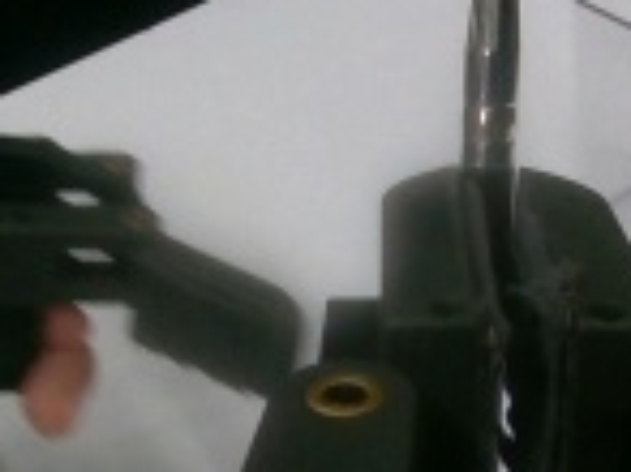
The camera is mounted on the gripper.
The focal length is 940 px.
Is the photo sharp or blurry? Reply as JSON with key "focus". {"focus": "blurry"}
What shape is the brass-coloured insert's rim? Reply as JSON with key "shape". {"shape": "round"}
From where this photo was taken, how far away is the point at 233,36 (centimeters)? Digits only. 48.2
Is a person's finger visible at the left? Yes, part of a finger is visible at the left.
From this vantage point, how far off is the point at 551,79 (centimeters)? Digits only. 40.9
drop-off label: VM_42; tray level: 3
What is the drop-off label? The drop-off label is VM_42.
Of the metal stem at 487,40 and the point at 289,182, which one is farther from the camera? point at 289,182
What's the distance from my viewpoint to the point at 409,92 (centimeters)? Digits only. 42.1
